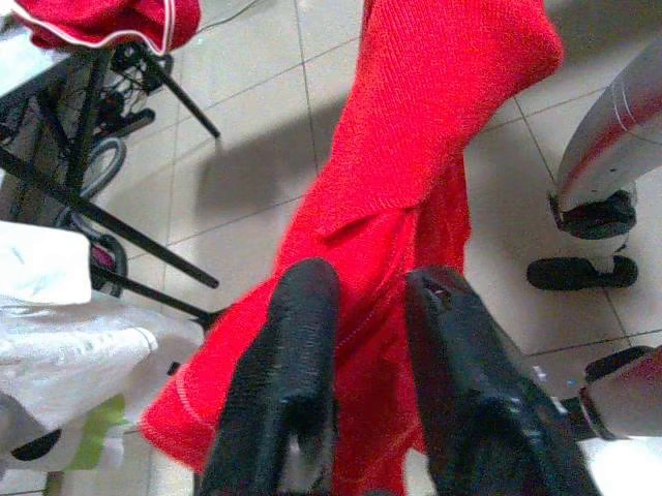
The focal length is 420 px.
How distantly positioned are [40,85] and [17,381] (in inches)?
14.82

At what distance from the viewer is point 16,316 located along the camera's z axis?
0.52 meters

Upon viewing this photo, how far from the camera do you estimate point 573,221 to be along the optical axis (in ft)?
2.01

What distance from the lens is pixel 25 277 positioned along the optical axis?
1.688ft

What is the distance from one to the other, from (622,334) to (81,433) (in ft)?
3.21

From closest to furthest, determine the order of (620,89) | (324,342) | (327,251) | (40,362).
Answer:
(324,342) → (327,251) → (620,89) → (40,362)

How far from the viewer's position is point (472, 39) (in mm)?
113

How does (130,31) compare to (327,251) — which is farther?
(130,31)

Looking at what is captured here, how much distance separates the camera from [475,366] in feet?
0.20

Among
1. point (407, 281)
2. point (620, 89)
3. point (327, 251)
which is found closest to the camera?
point (407, 281)

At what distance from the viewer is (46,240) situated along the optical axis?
54.4cm

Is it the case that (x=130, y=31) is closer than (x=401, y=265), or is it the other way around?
(x=401, y=265)

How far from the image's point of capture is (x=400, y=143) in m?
0.11

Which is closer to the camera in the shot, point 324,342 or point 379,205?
point 324,342

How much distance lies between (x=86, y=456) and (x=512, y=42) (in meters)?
0.94

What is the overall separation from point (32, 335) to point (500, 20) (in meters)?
0.61

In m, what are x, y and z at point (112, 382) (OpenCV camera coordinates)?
(-0.313, 0.190, 0.586)

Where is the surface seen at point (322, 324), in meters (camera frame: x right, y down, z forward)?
(-0.002, 0.013, 0.071)

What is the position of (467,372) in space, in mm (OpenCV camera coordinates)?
(19, 18, 61)

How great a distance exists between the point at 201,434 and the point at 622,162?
51.4cm

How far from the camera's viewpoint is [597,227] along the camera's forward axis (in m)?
0.59

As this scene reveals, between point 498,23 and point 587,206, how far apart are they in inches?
21.96

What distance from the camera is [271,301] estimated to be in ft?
0.26
